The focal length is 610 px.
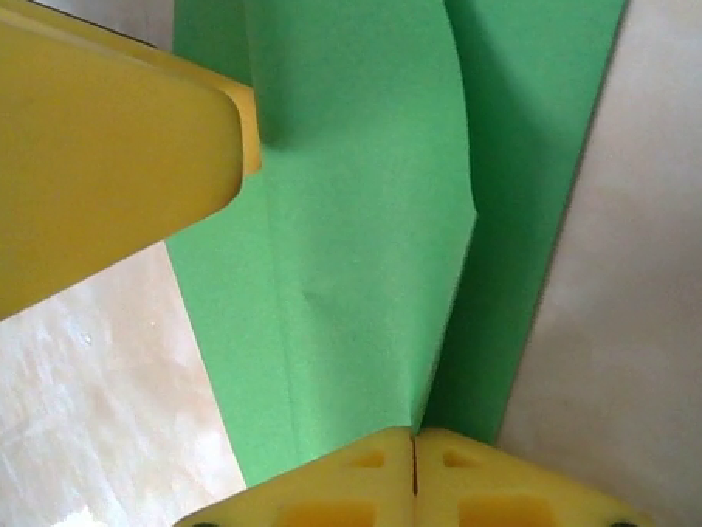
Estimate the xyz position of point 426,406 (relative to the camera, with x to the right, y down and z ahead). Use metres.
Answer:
(0.012, 0.023, 0.098)

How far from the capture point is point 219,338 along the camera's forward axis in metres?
0.141

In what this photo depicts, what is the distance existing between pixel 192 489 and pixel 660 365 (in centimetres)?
13.6

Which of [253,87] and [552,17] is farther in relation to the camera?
[253,87]

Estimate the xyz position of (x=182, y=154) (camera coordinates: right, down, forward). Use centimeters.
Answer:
(-2.1, -1.4, 7.7)

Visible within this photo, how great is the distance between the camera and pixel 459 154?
0.082 meters

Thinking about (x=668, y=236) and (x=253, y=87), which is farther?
(x=253, y=87)

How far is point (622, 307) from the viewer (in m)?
0.074

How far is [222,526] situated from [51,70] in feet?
0.166

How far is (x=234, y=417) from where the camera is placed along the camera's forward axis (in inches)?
5.66

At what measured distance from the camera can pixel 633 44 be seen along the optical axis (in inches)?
2.58

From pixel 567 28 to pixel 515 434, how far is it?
0.057 m

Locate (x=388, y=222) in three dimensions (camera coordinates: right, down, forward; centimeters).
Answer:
(0.6, -0.6, 9.2)

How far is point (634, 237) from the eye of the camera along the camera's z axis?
0.231 ft

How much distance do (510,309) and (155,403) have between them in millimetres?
124

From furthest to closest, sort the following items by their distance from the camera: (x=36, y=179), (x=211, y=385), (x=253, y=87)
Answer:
(x=211, y=385), (x=253, y=87), (x=36, y=179)

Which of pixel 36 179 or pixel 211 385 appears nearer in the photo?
pixel 36 179

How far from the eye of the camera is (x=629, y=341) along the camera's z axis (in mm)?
74

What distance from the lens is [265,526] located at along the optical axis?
0.067 metres

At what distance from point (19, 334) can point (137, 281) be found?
115 millimetres

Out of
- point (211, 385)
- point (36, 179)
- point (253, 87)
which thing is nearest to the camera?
point (36, 179)

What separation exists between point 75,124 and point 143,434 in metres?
0.140

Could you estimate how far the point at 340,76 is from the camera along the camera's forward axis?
92 mm
